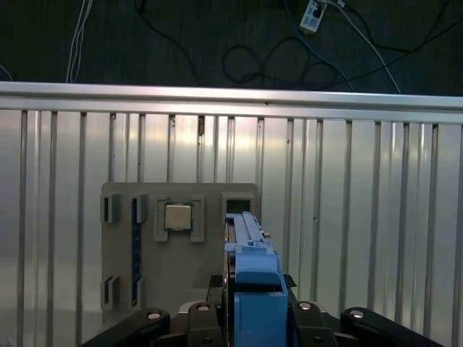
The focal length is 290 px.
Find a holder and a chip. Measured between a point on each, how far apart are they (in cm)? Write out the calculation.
Holder: at (181, 290), depth ~ 38.0 cm
Chip: at (178, 217), depth ~ 36.6 cm
Gap across the image ~ 9.9 cm
Depth gap = 38.0 - 36.6 = 1.4 cm
Straight-line distance = sqrt(gap across the image**2 + depth gap**2) = sqrt(9.9**2 + 1.4**2) = 10.0 cm
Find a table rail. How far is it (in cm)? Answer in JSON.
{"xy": [231, 93], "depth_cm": 38.5}
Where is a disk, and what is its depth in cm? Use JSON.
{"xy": [249, 249], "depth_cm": 13.5}
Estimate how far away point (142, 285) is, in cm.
37.1
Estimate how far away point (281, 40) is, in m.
1.23
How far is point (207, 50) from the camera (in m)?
1.23
